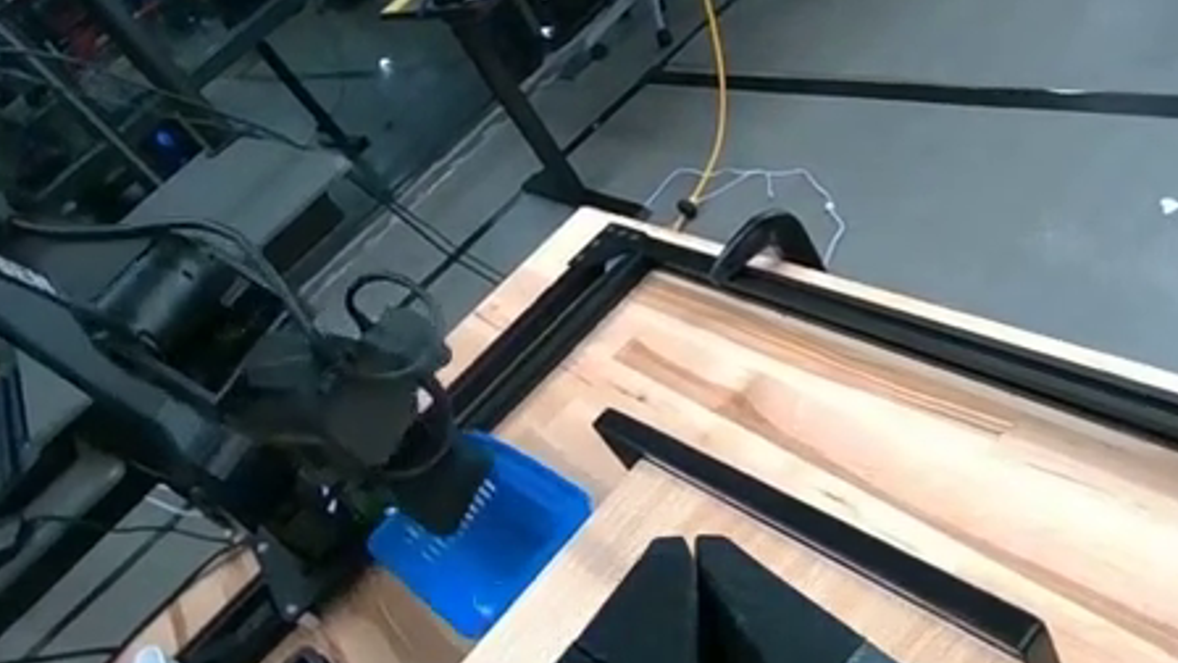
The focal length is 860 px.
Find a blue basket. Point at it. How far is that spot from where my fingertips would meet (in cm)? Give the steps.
Where the fingertips would meet: pixel (698, 570), depth: about 10.9 cm
Blue basket: pixel (474, 593), depth: about 57.9 cm
Ahead = object depth - fingertip depth = 57.9 - 10.9 = 47.0 cm
Right of the fingertips: about -10.6 cm
Down from the fingertips: about 9.6 cm
Distance = sqrt(ahead^2 + right^2 + down^2) = sqrt(47.0^2 + (-10.6)^2 + 9.6^2) = 49.1 cm
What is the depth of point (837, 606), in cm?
30.0
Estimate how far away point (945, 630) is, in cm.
27.4
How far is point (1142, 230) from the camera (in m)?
1.756
